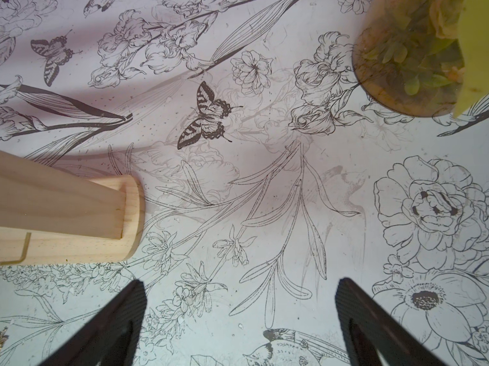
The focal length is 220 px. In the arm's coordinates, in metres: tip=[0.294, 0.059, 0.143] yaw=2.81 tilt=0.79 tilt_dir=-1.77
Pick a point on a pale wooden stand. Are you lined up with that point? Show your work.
Pale wooden stand: at (17, 213)
Where the gripper would land if lowered straight down: (257, 266)
Gap right in the picture ≈ -0.146 m
Gap up in the picture ≈ 0.034 m
Picture right, in the arm's axes = (cos(yaw), sin(yaw)) = (cos(2.81), sin(2.81)) = (-0.946, 0.326)
Picture up, in the arm's axes = (-sin(yaw), cos(yaw)) = (-0.326, -0.946)
Move = gap right × picture right + gap up × picture up = -0.146 × (-0.946, 0.326) + 0.034 × (-0.326, -0.946) = (0.127, -0.080) m
New position = tip + move = (0.294, 0.059) + (0.127, -0.080) = (0.421, -0.021) m
Distance to move = √(0.127² + (-0.080)²) = 0.150 m
Lined up (within 0.02 m)? 0.150 ≥ 0.02, so no
